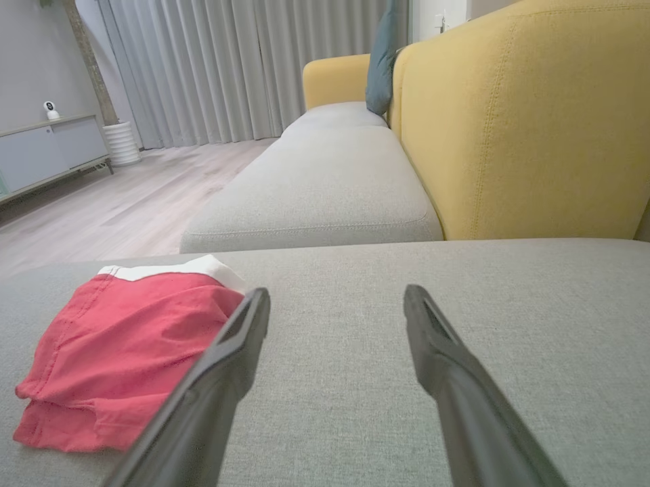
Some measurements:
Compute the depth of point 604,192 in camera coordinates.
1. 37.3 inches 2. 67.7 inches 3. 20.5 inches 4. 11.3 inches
3.
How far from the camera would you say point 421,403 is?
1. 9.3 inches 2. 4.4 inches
1.
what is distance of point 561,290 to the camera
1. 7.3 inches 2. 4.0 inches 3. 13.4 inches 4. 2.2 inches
3.
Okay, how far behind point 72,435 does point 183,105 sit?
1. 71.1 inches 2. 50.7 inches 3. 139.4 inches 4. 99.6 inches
3.
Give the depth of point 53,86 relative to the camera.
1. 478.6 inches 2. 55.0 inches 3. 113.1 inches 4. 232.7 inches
3.
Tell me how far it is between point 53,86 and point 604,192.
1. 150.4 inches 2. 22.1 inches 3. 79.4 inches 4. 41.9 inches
1.
